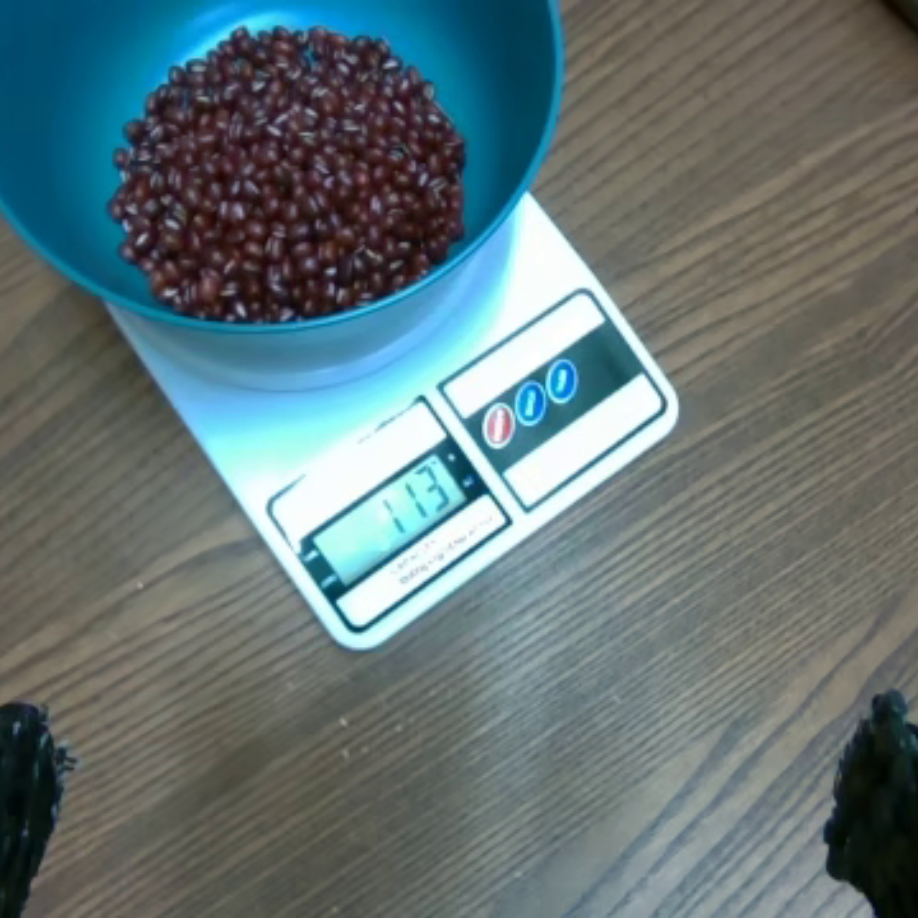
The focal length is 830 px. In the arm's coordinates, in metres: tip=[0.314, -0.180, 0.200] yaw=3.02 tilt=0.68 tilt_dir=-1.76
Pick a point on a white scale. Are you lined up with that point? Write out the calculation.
White scale: pixel (399, 470)
Where the gripper would land if lowered vertically: (425, 682)
Offset right in the image ≈ -0.011 m
Offset up in the image ≈ 0.073 m
Image right, in the arm's axes = (cos(yaw), sin(yaw)) = (cos(3.02), sin(3.02)) = (-0.993, 0.121)
Image up, in the arm's axes = (-sin(yaw), cos(yaw)) = (-0.121, -0.993)
Move = offset right × image right + offset up × image up = -0.011 × (-0.993, 0.121) + 0.073 × (-0.121, -0.993) = (0.002, -0.074) m
New position = tip + move = (0.314, -0.180) + (0.002, -0.074) = (0.316, -0.254) m
Length of the move = √(0.002² + (-0.074)²) = 0.074 m
Lined up (within 0.02 m)? 0.074 ≥ 0.02, so no
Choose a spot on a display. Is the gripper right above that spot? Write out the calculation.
Display: pixel (388, 521)
Where the gripper would land if lowered vertically: (425, 682)
Offset right in the image ≈ -0.014 m
Offset up in the image ≈ 0.056 m
Image right, in the arm's axes = (cos(yaw), sin(yaw)) = (cos(3.02), sin(3.02)) = (-0.993, 0.121)
Image up, in the arm's axes = (-sin(yaw), cos(yaw)) = (-0.121, -0.993)
Move = offset right × image right + offset up × image up = -0.014 × (-0.993, 0.121) + 0.056 × (-0.121, -0.993) = (0.007, -0.057) m
New position = tip + move = (0.314, -0.180) + (0.007, -0.057) = (0.321, -0.237) m
Length of the move = √(0.007² + (-0.057)²) = 0.057 m
Lined up (within 0.02 m)? 0.057 ≥ 0.02, so no
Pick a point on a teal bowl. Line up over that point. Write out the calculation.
Teal bowl: pixel (59, 59)
Where the gripper would land if lowered vertically: (425, 682)
Offset right in the image ≈ -0.120 m
Offset up in the image ≈ 0.192 m
Image right, in the arm's axes = (cos(yaw), sin(yaw)) = (cos(3.02), sin(3.02)) = (-0.993, 0.121)
Image up, in the arm's axes = (-sin(yaw), cos(yaw)) = (-0.121, -0.993)
Move = offset right × image right + offset up × image up = -0.120 × (-0.993, 0.121) + 0.192 × (-0.121, -0.993) = (0.096, -0.205) m
New position = tip + move = (0.314, -0.180) + (0.096, -0.205) = (0.410, -0.385) m
Length of the move = √(0.096² + (-0.205)²) = 0.226 m
Already lined up (within 0.02 m)? 0.226 ≥ 0.02, so no
